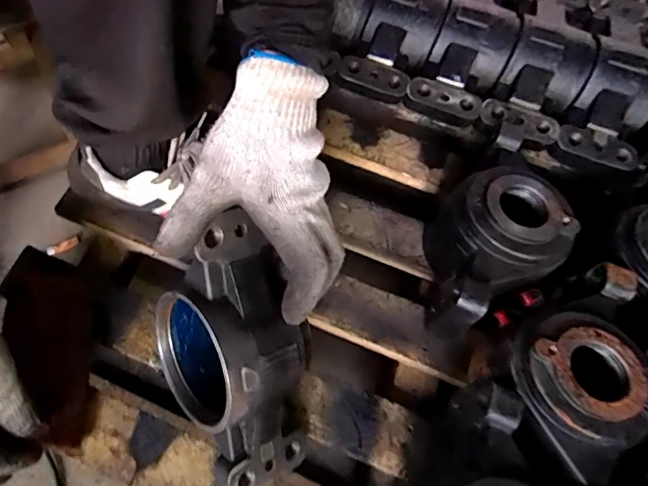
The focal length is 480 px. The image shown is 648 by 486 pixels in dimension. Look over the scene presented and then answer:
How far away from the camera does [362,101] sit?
2.177ft

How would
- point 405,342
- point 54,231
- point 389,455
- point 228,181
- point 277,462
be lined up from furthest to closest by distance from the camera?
point 54,231
point 405,342
point 389,455
point 277,462
point 228,181

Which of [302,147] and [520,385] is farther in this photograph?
[520,385]

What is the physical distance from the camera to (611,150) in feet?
1.967

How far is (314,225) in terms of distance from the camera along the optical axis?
1.124ft

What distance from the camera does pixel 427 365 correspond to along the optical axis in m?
0.509

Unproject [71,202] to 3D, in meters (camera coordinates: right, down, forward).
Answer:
(-0.278, -0.045, 0.488)

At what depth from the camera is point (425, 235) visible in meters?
0.556

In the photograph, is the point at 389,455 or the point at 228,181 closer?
the point at 228,181

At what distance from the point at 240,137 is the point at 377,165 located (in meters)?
0.325

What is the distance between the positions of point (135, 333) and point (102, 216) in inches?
5.49

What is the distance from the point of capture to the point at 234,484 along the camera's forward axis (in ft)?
1.258

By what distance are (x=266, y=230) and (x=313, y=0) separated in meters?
0.153

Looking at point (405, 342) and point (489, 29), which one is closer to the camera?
point (405, 342)

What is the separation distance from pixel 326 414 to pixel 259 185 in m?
0.252

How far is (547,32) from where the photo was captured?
59.7 cm

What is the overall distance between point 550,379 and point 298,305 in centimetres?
21.7

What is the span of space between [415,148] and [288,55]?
0.357 metres

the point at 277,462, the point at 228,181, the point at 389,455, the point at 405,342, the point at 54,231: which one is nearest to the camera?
the point at 228,181

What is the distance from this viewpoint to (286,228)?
0.325m

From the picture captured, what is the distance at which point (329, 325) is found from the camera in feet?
1.654

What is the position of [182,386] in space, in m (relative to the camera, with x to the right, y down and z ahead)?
(-0.126, 0.125, 0.415)

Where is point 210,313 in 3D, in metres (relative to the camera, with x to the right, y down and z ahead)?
(-0.084, 0.051, 0.348)
